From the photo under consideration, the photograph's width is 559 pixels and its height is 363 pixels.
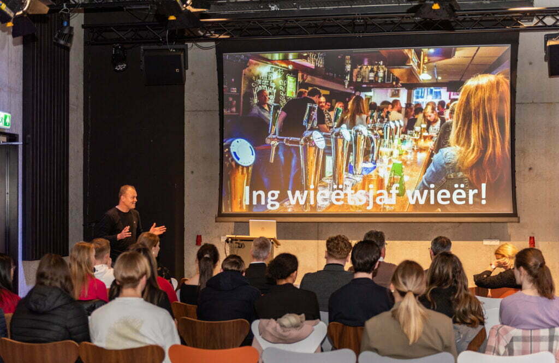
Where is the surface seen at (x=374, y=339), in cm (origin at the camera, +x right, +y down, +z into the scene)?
(47, 78, 307)

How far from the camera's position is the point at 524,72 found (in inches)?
321

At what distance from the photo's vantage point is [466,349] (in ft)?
12.1

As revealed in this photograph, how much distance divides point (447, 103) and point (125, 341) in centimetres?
575

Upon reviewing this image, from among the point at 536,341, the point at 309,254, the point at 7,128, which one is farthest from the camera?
the point at 309,254

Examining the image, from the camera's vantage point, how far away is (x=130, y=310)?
3.17 m

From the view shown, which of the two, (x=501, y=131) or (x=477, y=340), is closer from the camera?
(x=477, y=340)

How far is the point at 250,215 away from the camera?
808cm

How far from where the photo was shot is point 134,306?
10.4ft

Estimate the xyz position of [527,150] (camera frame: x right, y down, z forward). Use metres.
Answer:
(3.24, -0.40, 8.12)

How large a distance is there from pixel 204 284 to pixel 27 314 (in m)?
1.55

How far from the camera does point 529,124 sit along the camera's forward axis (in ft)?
26.6

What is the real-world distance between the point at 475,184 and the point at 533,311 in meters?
4.57

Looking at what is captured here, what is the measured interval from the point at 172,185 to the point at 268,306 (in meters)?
5.09

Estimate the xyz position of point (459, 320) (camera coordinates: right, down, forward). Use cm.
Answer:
(105, 80, 360)

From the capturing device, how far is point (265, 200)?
8.09m

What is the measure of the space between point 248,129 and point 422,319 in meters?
5.35

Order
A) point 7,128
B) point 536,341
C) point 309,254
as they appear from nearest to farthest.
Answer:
point 536,341
point 7,128
point 309,254

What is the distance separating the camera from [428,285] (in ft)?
12.5

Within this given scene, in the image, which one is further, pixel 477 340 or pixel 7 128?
pixel 7 128

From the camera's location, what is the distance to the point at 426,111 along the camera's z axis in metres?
7.84

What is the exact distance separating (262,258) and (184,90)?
4.45m

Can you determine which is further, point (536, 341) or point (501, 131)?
point (501, 131)
